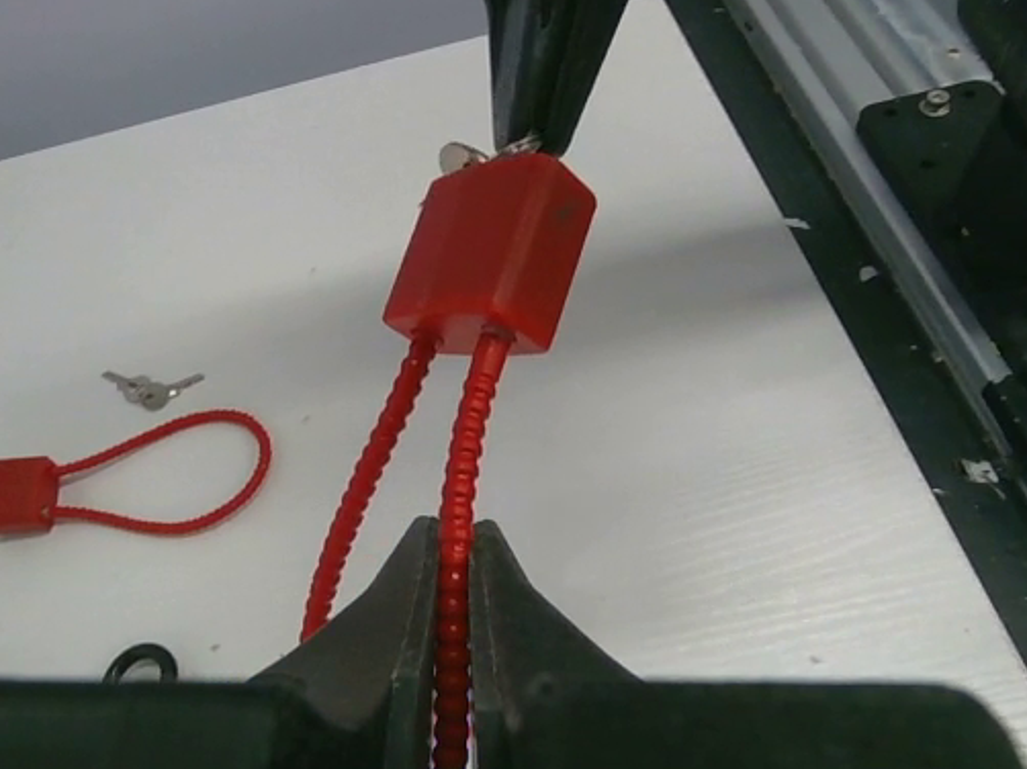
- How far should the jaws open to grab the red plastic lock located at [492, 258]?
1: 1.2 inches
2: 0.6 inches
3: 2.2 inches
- 1
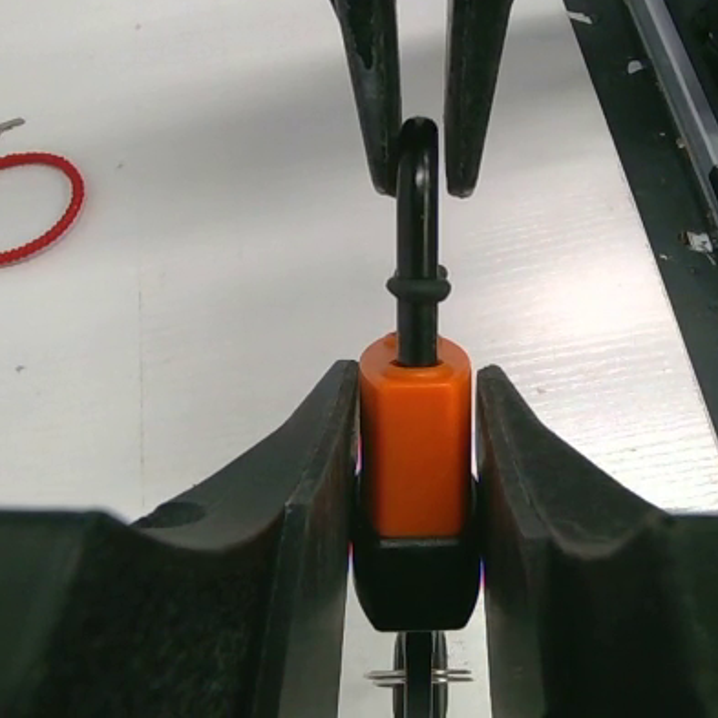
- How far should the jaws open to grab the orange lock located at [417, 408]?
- 0.7 inches
